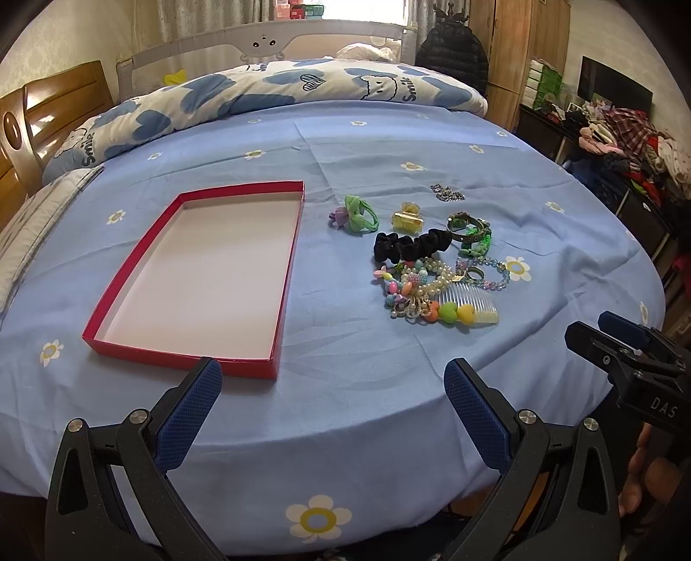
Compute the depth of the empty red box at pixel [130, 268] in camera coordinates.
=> Approximately 257mm
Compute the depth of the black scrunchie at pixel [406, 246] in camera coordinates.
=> Approximately 263mm
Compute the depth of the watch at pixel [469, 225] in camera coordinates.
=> Approximately 345mm
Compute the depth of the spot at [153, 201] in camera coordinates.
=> Approximately 396mm
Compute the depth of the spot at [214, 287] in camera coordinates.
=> Approximately 258mm
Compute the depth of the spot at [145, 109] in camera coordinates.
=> Approximately 611mm
